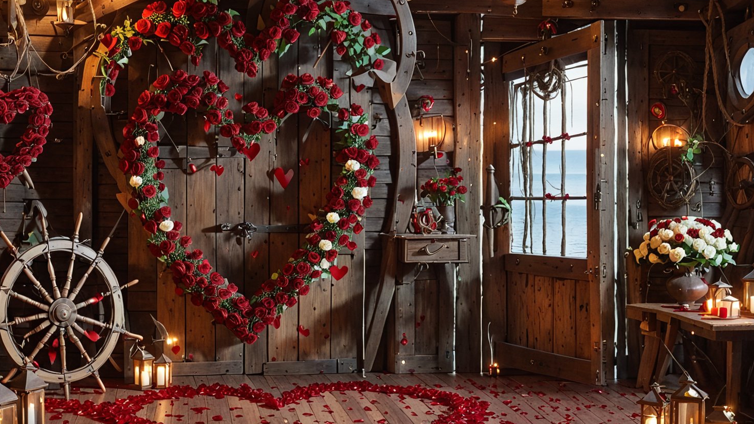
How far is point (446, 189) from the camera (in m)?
5.695
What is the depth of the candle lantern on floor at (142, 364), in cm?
526.2
